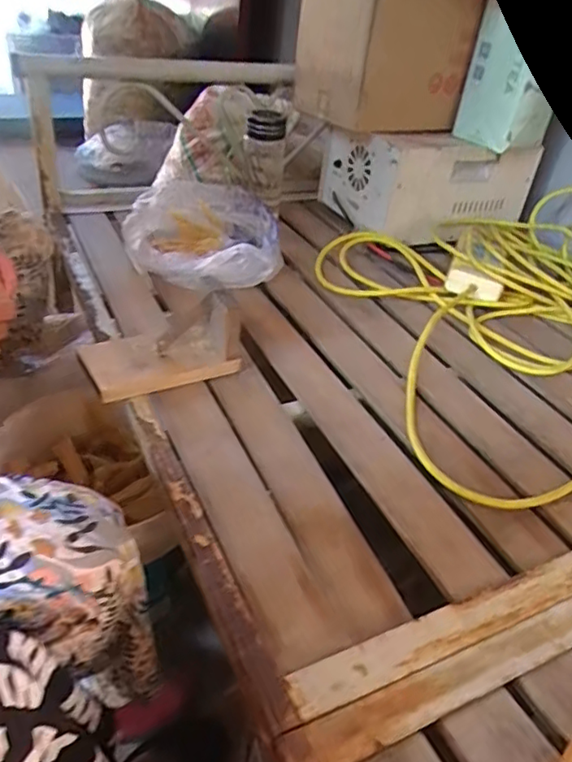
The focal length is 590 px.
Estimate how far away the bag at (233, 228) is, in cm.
90.7
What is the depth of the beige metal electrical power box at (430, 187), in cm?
106.9
